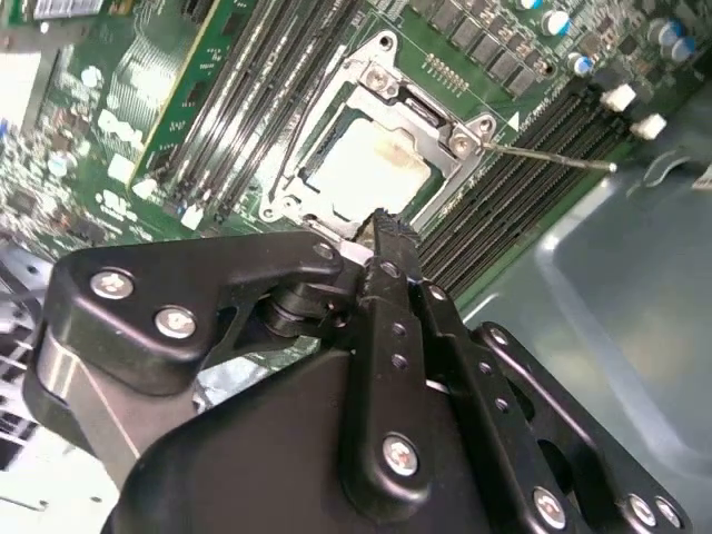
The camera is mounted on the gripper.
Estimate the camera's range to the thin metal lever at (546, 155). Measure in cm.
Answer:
It's 19.6 cm away.
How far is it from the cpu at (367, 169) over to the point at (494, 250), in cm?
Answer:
Roughly 8.1 cm.
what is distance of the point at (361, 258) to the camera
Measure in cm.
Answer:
13.1 cm.
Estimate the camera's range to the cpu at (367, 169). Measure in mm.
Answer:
About 198 mm from the camera.
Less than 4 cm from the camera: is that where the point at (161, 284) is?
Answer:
no
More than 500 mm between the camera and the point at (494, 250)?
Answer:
no
